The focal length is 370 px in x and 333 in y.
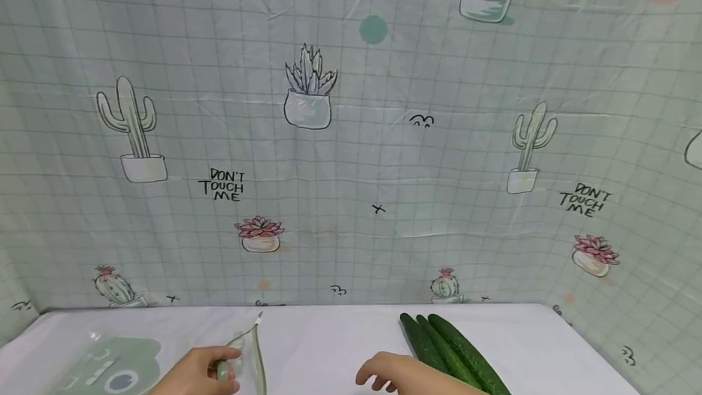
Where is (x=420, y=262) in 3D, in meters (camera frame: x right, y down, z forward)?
(0.129, 0.137, 0.689)

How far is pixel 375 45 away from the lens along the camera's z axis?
20.37 inches

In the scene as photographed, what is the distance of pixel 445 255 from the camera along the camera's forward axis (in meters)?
0.692

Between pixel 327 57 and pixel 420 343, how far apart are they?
0.515 meters

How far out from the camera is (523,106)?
0.583 meters

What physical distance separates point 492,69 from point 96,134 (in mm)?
562

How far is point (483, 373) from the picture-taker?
550 mm

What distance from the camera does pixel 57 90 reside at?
46.0 cm

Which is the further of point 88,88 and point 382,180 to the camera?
point 382,180

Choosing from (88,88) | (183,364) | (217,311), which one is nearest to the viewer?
(183,364)

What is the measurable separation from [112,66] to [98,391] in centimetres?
49.3

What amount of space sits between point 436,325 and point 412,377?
277 millimetres

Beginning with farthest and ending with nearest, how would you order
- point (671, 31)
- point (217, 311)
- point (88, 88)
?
point (217, 311), point (671, 31), point (88, 88)

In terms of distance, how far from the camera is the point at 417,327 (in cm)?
63.9

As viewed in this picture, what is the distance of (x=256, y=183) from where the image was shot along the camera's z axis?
578 mm

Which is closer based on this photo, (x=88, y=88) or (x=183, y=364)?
(x=183, y=364)

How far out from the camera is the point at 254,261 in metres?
0.647

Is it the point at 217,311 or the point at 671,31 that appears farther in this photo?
the point at 217,311

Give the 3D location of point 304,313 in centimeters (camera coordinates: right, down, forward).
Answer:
(-9.1, 25.0, 69.2)

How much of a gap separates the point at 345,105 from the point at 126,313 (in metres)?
0.558

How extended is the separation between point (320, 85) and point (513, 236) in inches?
17.97

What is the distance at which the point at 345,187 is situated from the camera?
0.612 metres

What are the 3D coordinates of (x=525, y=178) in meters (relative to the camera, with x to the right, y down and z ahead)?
(0.295, -0.034, 0.640)
